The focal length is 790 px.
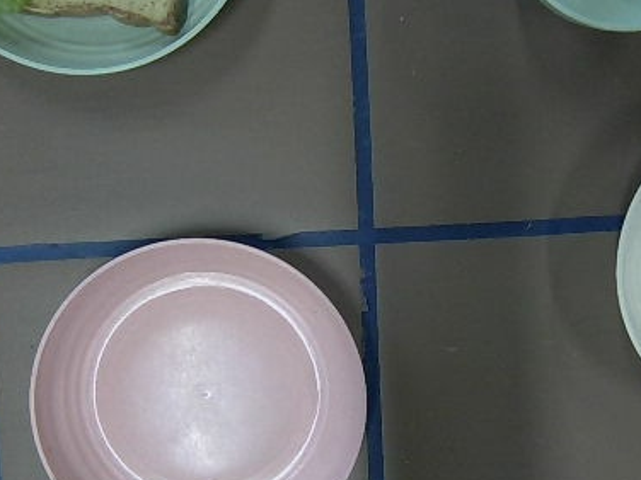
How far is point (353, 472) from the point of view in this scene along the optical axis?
1.658ft

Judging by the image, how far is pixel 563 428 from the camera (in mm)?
498

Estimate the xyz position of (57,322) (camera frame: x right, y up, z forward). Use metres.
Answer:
(-0.158, -0.050, 0.482)

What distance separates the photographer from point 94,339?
49.1 centimetres

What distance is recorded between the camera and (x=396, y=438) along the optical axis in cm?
50.3

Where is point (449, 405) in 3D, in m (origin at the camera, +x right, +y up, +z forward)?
(0.082, -0.106, 0.500)

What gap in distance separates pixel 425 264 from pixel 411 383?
0.253 feet

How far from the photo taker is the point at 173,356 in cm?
49.8

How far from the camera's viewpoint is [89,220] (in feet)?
1.629

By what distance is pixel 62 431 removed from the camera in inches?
19.36

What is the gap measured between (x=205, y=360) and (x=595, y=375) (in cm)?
24.8

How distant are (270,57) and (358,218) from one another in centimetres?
11.2

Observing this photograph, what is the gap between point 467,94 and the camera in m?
0.483

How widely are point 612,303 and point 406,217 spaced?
14.2 centimetres

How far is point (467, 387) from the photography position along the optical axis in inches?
19.60

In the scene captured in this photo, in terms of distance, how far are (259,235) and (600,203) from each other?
0.214 m

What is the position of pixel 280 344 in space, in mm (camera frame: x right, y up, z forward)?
(-25, -66, 496)

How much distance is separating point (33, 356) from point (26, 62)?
0.592 ft
